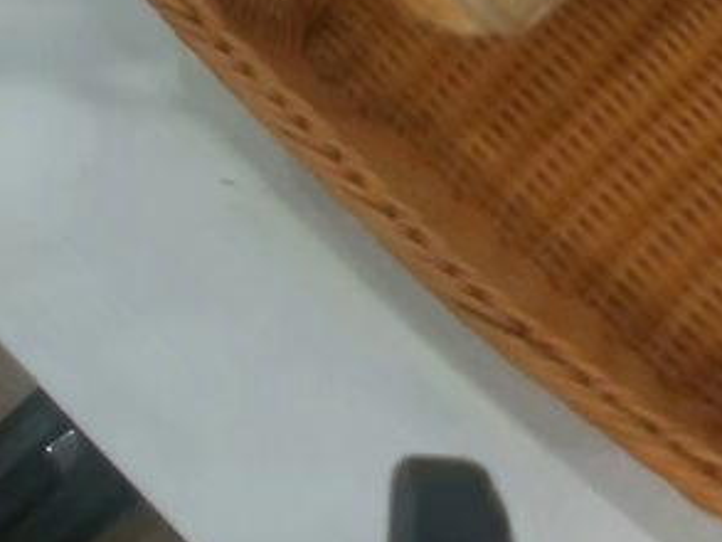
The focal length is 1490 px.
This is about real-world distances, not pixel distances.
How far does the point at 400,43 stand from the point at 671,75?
0.305 ft

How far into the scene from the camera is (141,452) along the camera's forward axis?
1.701 ft

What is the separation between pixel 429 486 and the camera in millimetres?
120

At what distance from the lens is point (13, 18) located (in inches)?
22.56

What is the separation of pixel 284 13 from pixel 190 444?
158 millimetres

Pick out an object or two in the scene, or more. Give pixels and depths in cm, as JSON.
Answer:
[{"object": "basket", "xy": [466, 279], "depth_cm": 43.9}]

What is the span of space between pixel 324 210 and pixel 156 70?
0.285ft

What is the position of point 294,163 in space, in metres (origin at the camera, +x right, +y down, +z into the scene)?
(-0.024, -0.039, 0.544)

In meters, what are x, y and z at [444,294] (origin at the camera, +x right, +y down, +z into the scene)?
(0.024, 0.007, 0.438)

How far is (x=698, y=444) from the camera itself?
41.4 centimetres

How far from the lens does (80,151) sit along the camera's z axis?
0.554 m

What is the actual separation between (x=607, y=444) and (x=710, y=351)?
1.75 inches

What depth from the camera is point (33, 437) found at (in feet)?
4.273

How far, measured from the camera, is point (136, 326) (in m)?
0.532

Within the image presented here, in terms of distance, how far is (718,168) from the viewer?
1.691 feet
